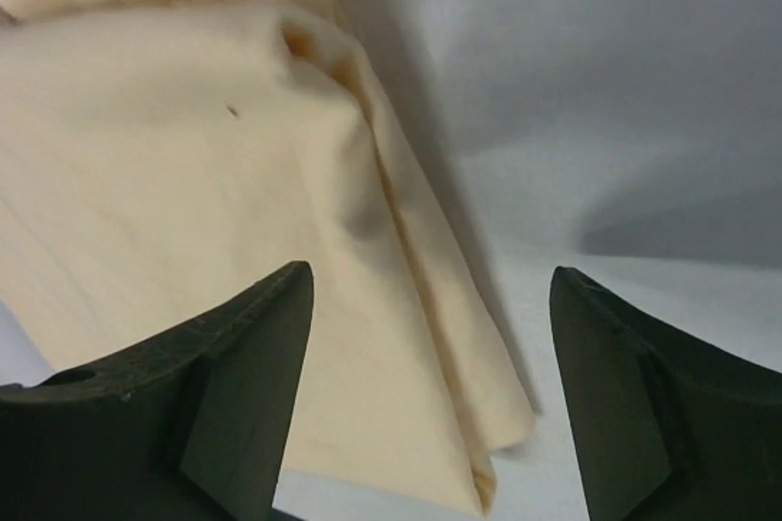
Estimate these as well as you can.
Relative to the end effector, the tan shirt at pixel (158, 182) falls on the left.
